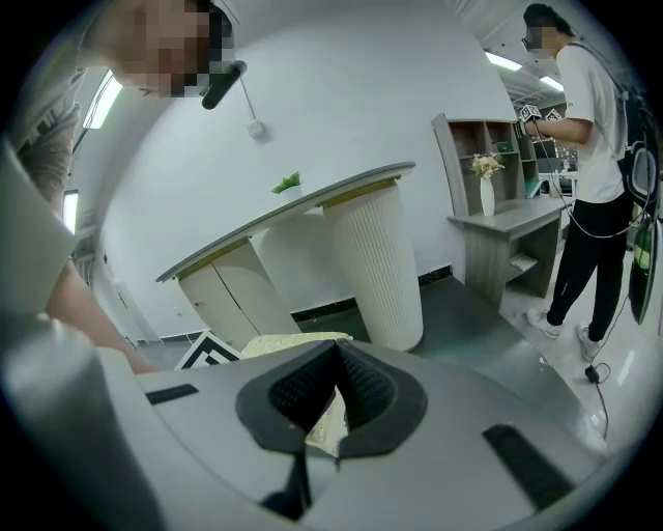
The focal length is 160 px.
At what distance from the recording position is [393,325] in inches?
23.46

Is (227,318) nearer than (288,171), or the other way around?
(227,318)

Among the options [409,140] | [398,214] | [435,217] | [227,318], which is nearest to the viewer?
[398,214]

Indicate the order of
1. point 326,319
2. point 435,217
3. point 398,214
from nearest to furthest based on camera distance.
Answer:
point 398,214, point 435,217, point 326,319

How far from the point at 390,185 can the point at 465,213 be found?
70.9cm

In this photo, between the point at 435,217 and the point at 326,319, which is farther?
the point at 326,319

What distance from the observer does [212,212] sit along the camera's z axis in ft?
2.989

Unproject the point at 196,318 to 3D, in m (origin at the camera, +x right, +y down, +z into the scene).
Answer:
(-1.482, 0.577, 1.310)

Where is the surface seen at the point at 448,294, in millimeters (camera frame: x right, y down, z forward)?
(736, 189, 885)

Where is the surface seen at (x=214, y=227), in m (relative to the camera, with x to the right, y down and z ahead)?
(-0.859, -0.268, 0.951)

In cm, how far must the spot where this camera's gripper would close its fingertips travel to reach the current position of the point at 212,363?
15.4

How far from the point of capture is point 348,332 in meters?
0.954

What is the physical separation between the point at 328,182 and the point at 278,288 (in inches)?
31.63

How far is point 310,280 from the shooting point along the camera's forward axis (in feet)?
3.543

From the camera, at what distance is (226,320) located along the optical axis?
0.565 meters

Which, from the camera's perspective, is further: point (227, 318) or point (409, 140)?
point (409, 140)

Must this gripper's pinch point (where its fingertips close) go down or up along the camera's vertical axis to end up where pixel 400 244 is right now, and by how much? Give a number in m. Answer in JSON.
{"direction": "up", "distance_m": 0.120}

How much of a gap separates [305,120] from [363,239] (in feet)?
2.707

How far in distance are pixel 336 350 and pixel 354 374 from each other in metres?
0.021

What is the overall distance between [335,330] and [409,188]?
3.348 feet

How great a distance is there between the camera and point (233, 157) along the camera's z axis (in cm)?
78.0

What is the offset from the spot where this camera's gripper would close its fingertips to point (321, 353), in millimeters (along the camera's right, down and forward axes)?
(-1, 0, -20)

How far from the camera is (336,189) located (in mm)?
364

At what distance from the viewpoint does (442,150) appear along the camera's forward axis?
71.7cm

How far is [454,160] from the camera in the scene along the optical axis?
0.668 metres

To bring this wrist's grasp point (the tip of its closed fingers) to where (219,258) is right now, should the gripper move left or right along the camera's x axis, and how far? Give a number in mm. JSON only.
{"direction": "left", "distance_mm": 444}

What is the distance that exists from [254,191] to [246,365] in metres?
1.052
